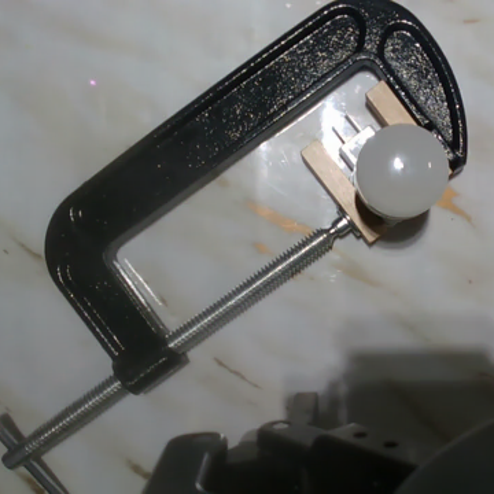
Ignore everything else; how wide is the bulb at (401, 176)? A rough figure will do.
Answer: 5 centimetres
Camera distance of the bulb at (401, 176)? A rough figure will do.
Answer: 31 centimetres
